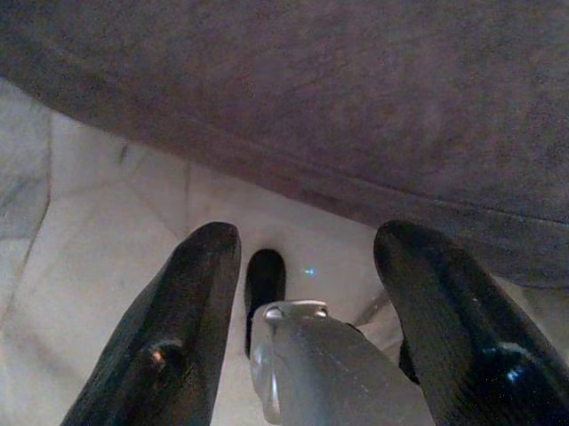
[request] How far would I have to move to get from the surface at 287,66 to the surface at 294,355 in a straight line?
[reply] The straight-line distance between the surface at 287,66 and the surface at 294,355 is 21 cm.
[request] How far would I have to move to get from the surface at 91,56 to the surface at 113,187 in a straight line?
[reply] The straight-line distance between the surface at 91,56 and the surface at 113,187 is 47 cm.
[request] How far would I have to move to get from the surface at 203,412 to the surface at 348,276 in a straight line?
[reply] The straight-line distance between the surface at 203,412 and the surface at 348,276 is 62 cm.
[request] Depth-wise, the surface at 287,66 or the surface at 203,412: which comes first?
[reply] In the comparison between the surface at 287,66 and the surface at 203,412, the closer to the camera is the surface at 203,412.
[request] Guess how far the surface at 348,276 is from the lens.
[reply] The range from the camera to the surface at 348,276 is 67 cm.
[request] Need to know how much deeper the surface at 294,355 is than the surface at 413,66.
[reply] The surface at 294,355 is more remote from the camera than the surface at 413,66 by 6 cm.
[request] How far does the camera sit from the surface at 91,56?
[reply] The range from the camera to the surface at 91,56 is 23 cm.
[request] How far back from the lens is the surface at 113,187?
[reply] The range from the camera to the surface at 113,187 is 65 cm.
